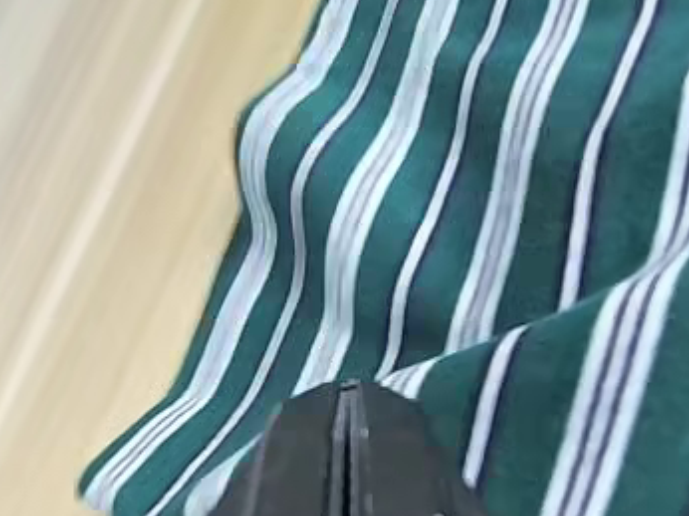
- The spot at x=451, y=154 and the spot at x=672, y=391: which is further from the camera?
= spot at x=451, y=154
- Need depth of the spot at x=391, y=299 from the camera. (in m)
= 0.138
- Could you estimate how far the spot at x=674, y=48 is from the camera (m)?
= 0.122
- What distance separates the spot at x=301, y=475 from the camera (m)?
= 0.066
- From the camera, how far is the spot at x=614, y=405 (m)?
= 0.095
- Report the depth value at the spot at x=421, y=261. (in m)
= 0.138
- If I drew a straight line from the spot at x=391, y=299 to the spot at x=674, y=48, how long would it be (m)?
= 0.074
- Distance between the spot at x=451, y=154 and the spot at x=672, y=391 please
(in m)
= 0.074
